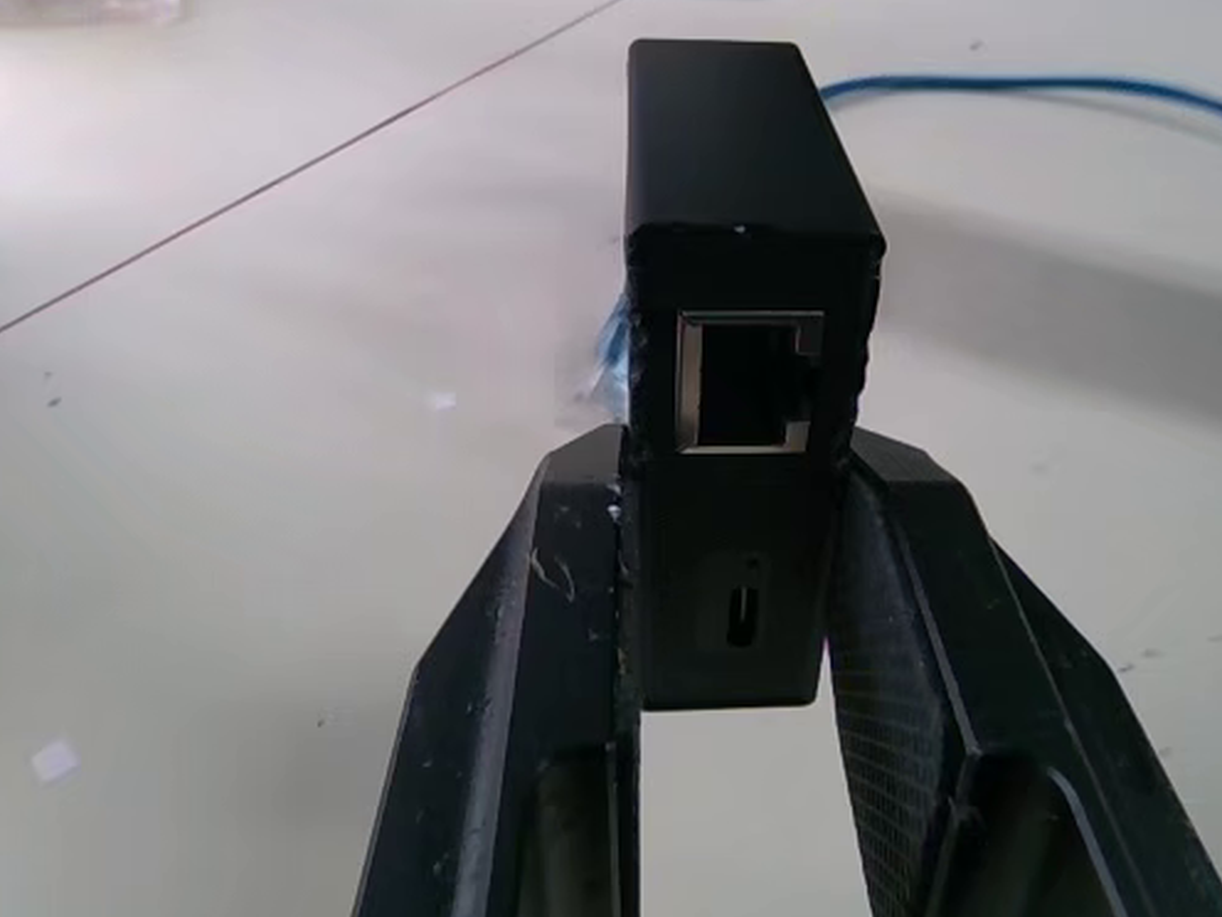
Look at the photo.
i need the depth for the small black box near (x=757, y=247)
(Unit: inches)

3.0 in

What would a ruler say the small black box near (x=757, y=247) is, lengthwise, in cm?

7.0 cm

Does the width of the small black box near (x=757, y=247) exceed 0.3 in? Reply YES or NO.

YES

